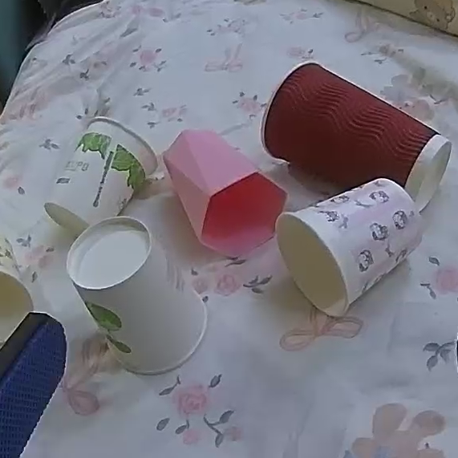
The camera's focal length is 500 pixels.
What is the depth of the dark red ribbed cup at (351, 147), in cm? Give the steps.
Real size ≈ 7.0 cm
Opposite edges: (334, 183), (377, 97)
Size in pixels = √((377 - 334)² + (183 - 97)²) = 96 px
Distance = focal length × real size / size in pixels = 500 × 7.0 / 96 = 36.5 cm
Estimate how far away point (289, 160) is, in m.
0.376
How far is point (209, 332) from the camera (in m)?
0.302
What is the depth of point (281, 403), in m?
0.257
